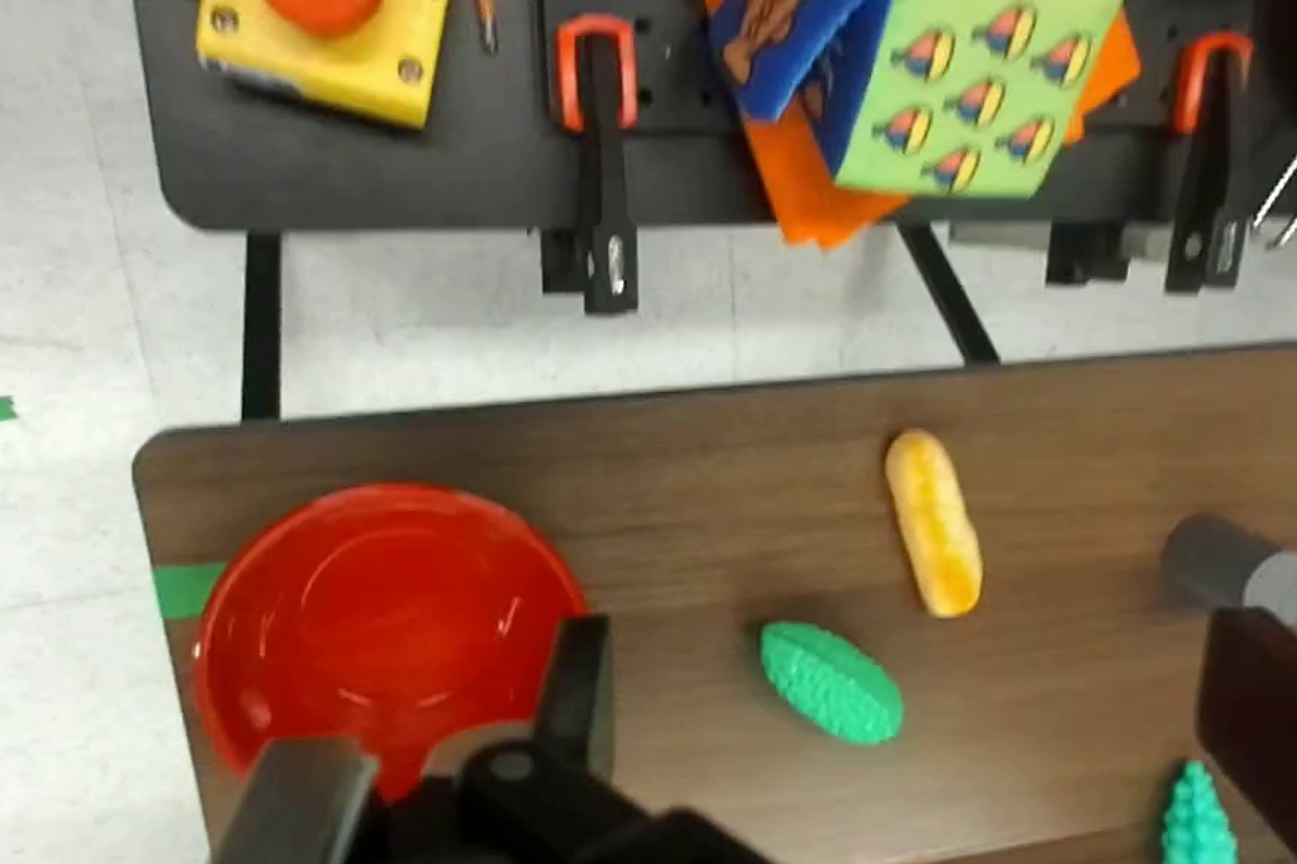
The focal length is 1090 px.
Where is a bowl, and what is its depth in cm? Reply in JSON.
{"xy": [391, 607], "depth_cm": 49.0}
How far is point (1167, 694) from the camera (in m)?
0.608
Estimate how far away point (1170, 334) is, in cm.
131.4
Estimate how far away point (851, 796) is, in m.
0.589
